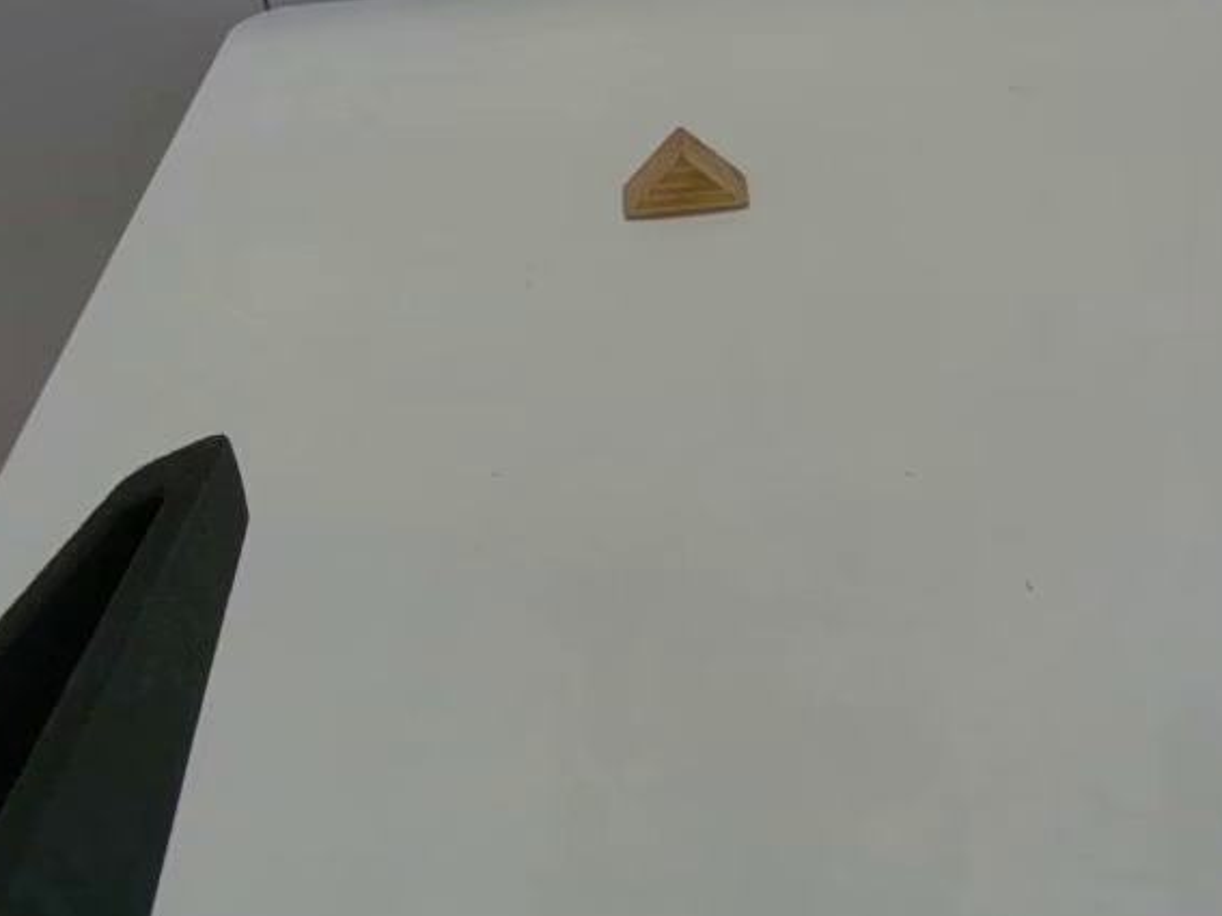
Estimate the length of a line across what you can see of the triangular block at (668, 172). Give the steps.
Physical size ≈ 3.9 cm
Opposite edges: (631, 176), (734, 166)
Size in pixels = sqrt((734 - 631)^2 + (176 - 166)^2) = 103 px
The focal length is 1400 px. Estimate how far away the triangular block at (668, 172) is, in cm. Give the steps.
Distance = focal length * physical size / size in pixels = 1400 * 3.9 / 103 = 53.0 cm
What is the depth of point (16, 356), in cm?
86.4
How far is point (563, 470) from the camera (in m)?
0.433
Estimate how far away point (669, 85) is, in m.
0.608
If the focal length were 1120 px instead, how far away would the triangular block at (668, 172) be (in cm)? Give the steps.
Distance = focal length * physical size / size in pixels = 1120 * 3.9 / 103 = 42.4 cm
